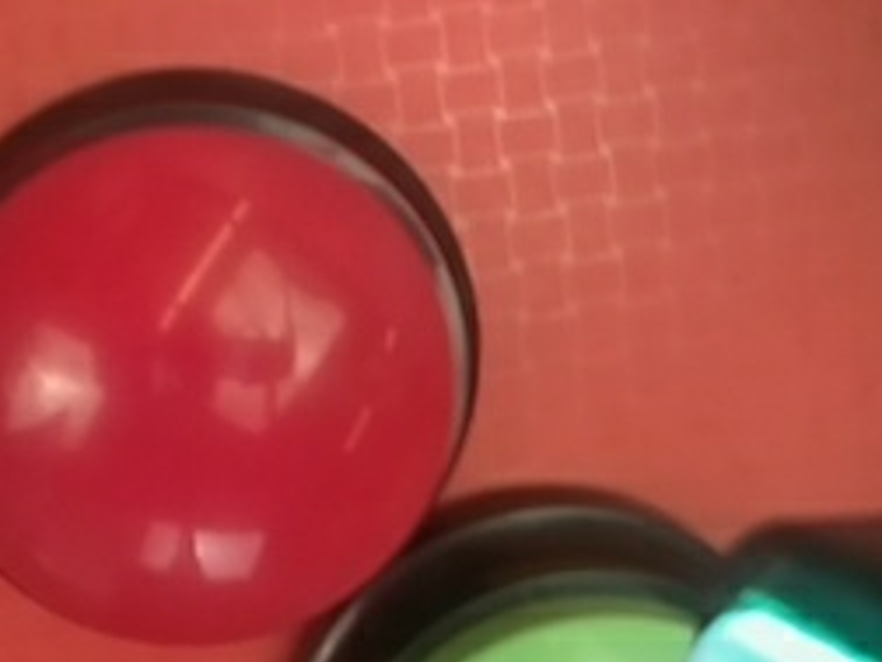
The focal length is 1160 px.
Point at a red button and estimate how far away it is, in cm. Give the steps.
Location: (190, 348)
Endpoints: (194, 117), (194, 639)
Size in the image = 639 - 117 = 522 px
Real size ~ 7.0 cm
Distance from the camera = focal length * real size / size in the image = 1160 * 7.0 / 522 = 15.6 cm
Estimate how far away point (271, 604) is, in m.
0.156
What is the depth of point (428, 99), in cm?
18.1
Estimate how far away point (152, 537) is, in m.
0.152
